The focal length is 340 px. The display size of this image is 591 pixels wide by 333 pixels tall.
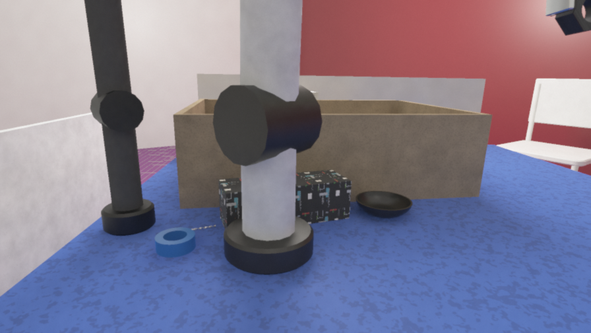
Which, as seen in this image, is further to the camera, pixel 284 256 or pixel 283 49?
pixel 284 256

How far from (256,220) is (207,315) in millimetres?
123

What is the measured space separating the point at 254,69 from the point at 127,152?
0.818 feet

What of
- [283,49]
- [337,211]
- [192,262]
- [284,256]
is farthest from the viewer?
[337,211]

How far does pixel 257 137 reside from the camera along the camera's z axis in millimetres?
375

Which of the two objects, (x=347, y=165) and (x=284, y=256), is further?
(x=347, y=165)

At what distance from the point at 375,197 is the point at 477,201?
21.5 centimetres

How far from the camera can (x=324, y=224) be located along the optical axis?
0.566 metres

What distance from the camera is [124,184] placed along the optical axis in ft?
1.663

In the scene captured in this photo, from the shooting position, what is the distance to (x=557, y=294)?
0.392 metres

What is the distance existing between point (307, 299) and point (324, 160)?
0.310 metres

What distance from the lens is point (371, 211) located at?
57.6 cm

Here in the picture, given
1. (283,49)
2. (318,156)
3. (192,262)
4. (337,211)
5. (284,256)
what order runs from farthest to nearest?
(318,156)
(337,211)
(192,262)
(284,256)
(283,49)

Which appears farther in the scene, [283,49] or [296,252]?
[296,252]

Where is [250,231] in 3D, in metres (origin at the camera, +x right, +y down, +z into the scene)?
(-0.058, 0.083, 0.437)

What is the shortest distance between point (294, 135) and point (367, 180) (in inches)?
11.94

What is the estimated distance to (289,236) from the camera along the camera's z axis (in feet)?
1.459

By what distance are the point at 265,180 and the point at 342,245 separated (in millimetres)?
166

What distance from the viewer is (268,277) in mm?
415

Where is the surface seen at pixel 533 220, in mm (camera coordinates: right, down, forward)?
(417, 94, 597)

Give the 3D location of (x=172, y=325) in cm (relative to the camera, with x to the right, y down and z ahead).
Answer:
(-12.0, 15.5, 33.3)

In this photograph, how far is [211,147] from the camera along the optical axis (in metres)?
0.601

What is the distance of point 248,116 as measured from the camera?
0.377m
